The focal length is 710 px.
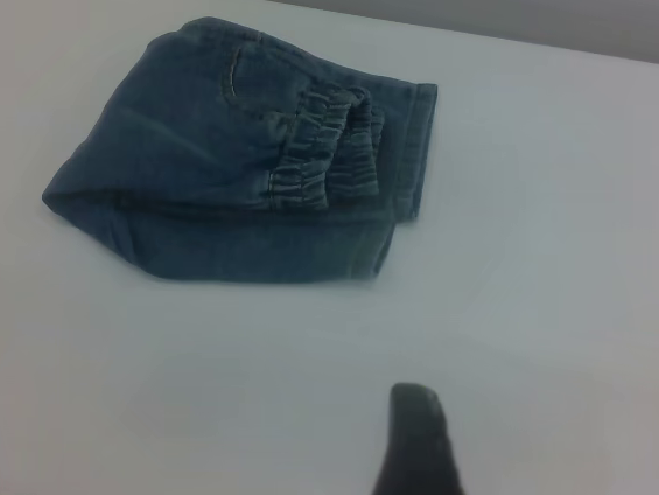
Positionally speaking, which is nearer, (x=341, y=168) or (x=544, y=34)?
(x=341, y=168)

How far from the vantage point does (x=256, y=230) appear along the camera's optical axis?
545 mm

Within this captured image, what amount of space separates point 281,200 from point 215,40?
18.2 cm

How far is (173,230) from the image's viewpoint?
54.1 cm

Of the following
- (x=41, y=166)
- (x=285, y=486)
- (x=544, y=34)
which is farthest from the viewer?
(x=544, y=34)

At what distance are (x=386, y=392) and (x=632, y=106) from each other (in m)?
0.389

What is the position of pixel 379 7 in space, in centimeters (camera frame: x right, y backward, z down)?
(5.8, -82.3, -27.7)

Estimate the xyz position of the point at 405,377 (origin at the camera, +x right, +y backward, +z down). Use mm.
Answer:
(52, -494, 90)

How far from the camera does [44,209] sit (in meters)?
0.576

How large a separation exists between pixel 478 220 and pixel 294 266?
160 mm

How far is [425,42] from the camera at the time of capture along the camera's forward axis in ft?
2.415

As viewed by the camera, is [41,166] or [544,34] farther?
[544,34]

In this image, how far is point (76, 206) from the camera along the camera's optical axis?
0.553m

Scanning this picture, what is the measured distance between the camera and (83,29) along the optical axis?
73.1cm

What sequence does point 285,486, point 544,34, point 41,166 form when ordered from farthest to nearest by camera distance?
point 544,34
point 41,166
point 285,486

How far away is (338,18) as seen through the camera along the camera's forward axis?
76.1 centimetres

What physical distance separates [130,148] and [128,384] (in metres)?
0.191

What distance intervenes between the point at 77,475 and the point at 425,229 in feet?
1.026

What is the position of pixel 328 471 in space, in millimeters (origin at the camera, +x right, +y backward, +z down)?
(-1, -452, 141)

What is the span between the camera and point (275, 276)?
21.08 inches

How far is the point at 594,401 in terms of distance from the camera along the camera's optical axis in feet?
1.608

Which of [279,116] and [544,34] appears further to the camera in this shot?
[544,34]

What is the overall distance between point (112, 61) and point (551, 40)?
18.86 inches
